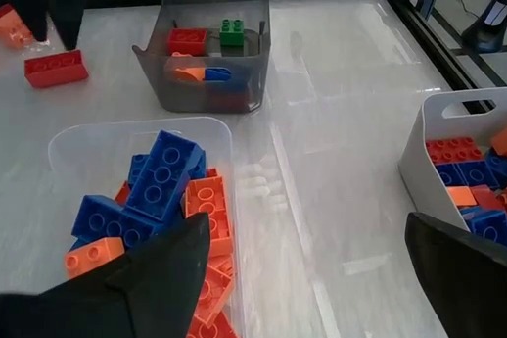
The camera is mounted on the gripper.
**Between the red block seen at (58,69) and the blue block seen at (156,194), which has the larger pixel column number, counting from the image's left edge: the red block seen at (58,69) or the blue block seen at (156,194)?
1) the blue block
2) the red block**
1

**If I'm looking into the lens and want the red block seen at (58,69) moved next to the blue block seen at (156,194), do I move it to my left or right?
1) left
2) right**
1

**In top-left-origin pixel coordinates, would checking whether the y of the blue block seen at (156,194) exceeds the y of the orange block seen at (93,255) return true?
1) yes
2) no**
2

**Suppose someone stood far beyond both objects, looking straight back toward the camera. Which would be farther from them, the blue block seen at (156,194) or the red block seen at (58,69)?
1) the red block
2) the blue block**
2

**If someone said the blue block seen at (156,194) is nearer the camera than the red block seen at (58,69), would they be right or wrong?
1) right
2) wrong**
1

